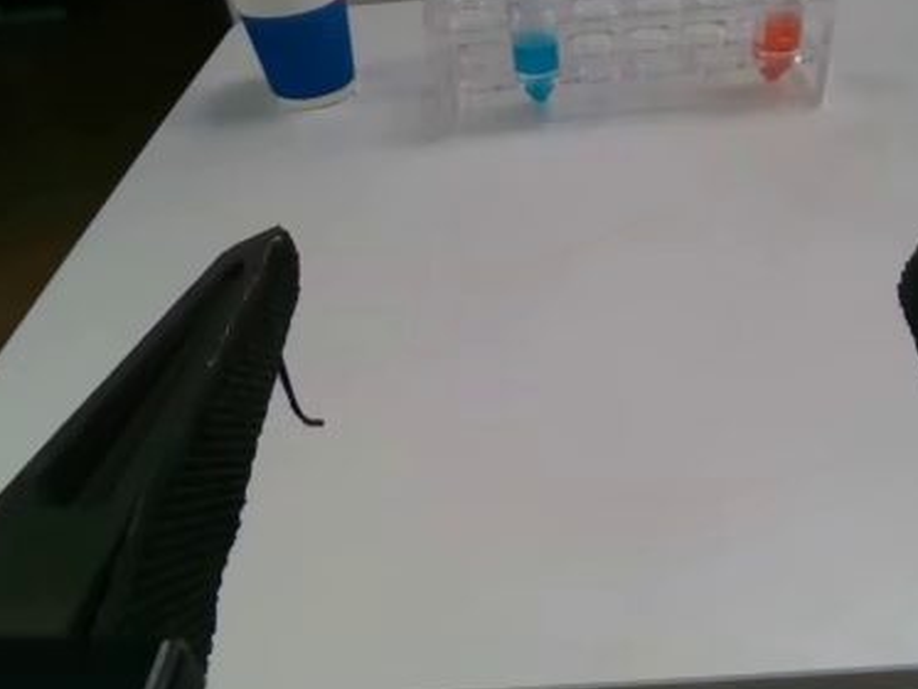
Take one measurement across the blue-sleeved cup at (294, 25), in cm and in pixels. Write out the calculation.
Real size: about 6.4 cm
Endpoints: (247, 30), (348, 20)
Size in the image = sqrt((348 - 247)^2 + (30 - 20)^2) = 101 px
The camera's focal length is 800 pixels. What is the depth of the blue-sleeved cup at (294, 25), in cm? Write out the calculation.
Distance = focal length * real size / size in the image = 800 * 6.4 / 101 = 50.7 cm
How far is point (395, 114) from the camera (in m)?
0.525
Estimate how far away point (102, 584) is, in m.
0.067
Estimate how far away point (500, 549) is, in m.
0.280
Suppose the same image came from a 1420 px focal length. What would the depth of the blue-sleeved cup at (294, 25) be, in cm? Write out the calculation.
Distance = focal length * real size / size in the image = 1420 * 6.4 / 101 = 90.0 cm
